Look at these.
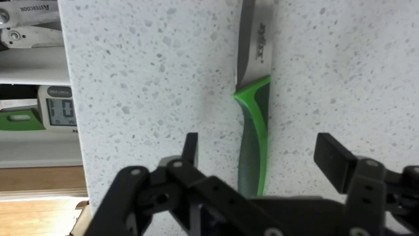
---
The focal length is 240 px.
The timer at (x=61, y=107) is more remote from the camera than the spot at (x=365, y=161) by 0.17 m.
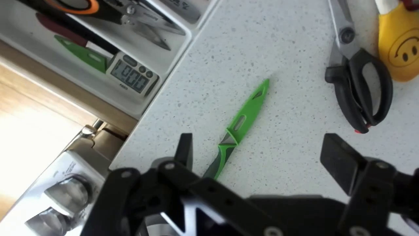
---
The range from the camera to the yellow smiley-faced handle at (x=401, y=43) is 0.30 m.
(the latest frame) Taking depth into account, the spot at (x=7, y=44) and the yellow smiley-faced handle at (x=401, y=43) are 0.58 m apart.
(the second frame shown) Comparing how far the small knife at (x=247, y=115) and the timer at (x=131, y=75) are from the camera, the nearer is the small knife.
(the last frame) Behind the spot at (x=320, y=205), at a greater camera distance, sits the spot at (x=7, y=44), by 0.30 m.
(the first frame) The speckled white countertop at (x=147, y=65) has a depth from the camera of 0.15 m.
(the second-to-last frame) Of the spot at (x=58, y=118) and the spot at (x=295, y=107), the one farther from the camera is the spot at (x=58, y=118).
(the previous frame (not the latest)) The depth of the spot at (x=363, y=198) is 0.09 m.
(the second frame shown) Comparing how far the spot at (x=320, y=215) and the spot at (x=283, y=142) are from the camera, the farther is the spot at (x=283, y=142).
